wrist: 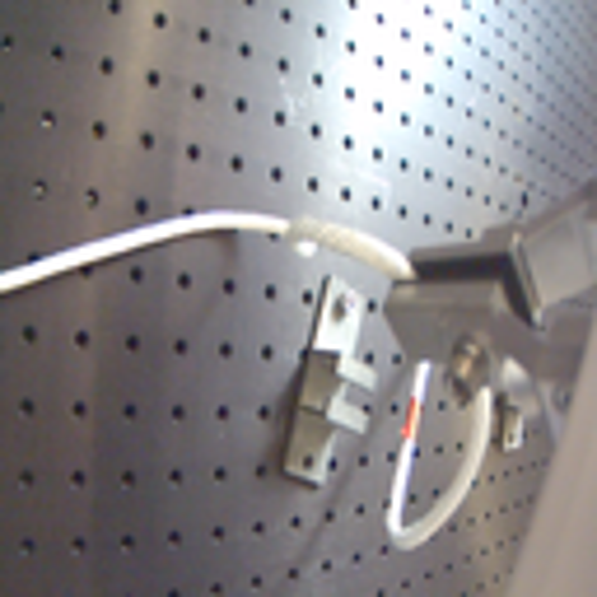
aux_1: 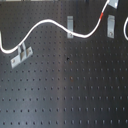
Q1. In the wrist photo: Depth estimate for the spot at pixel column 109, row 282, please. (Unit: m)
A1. 0.216 meters

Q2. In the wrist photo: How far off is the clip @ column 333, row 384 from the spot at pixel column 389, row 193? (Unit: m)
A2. 0.106 meters

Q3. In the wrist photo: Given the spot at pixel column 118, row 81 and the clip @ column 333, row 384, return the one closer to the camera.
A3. the spot at pixel column 118, row 81

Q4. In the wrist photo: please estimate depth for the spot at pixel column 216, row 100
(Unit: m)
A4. 0.245 meters

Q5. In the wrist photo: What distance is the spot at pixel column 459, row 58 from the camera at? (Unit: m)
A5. 0.361 meters

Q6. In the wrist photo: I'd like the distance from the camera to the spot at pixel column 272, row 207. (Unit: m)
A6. 0.265 meters

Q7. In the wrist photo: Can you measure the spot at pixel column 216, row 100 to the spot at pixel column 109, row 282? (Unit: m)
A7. 0.090 meters

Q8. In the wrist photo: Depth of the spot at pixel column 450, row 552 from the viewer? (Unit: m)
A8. 0.355 meters

